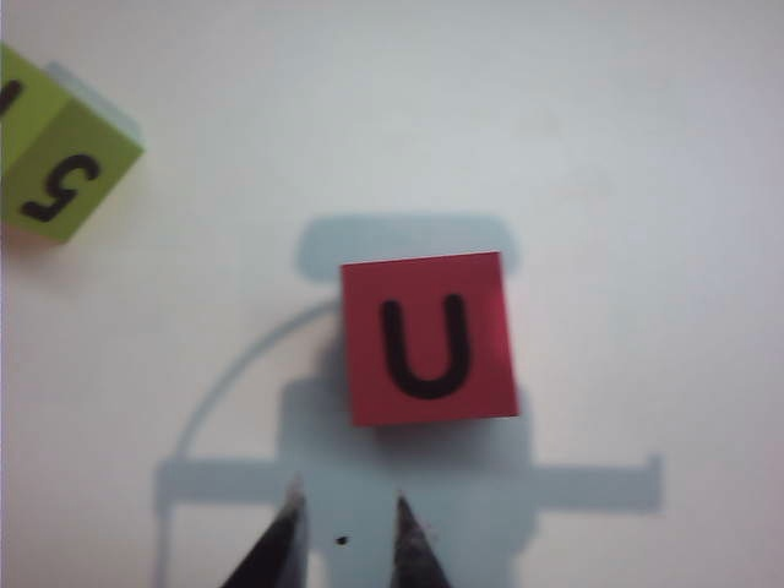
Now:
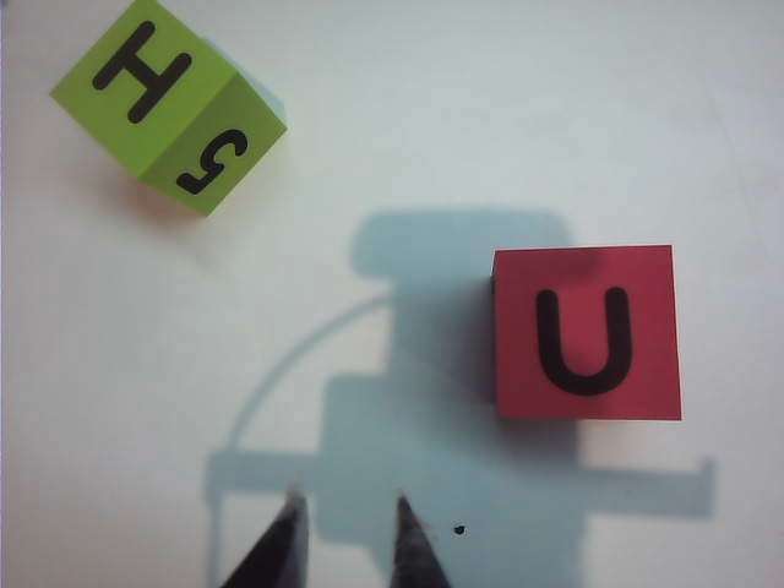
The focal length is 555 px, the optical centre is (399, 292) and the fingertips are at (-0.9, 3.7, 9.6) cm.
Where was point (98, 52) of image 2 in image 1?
out of view
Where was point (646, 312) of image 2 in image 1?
[481, 317]
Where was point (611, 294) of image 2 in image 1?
[450, 302]
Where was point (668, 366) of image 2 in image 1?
[502, 367]
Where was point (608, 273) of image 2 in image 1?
[444, 282]
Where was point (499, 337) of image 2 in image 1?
[348, 349]
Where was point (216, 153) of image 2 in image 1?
[63, 180]
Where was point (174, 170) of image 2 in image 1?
[15, 200]
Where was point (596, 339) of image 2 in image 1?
[437, 345]
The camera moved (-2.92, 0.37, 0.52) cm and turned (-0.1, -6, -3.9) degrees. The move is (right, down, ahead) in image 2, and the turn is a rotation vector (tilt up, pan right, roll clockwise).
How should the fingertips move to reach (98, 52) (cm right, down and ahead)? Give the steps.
Same point in image 1: out of view, so can't triangulate
Estimated depth ≈ 20.0 cm
Right of the camera ≈ -10.7 cm
Down from the camera ≈ -8.6 cm
From the fingertips = (right, down, depth) − fingertips = (-10.7, -8.6, 20.0) − (-0.9, 3.7, 9.6) = (-9.8, -12.3, 10.4) cm
Between the fingers? no
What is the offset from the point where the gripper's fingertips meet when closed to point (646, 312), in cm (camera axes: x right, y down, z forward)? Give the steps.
Same point in image 1: (481, 317)
Lens distortion: small
With the camera's turn undone = (481, 317) rotated by (0.1, 6, 3.9) degrees = (540, 324)
Parallax in x = 540 − 646 = -106 px
Pixels from centre = 540 − 399 = 141 px
Depth = (focal length × move right − pixels from centre × move ahead) / parallax = (555 × (-2.92) − 141 × 0.52) / (-106) = (-1620.6 − 73.32) / (-106) = -1693.92 / (-106) = 16.0 cm
Right of the camera = (x − centre x) × depth / focal length = (646 − 399) × 16.0 / 555 = 7.1 cm
Down from the camera = (y − centre y) × depth / focal length = (312 − 292) × 16.0 / 555 = 0.6 cm
From the fingertips = (right, down, depth) − fingertips = (7.1, 0.6, 16.0) − (-0.9, 3.7, 9.6) = (8.0, -3.1, 6.4) cm
Between the fingers? no
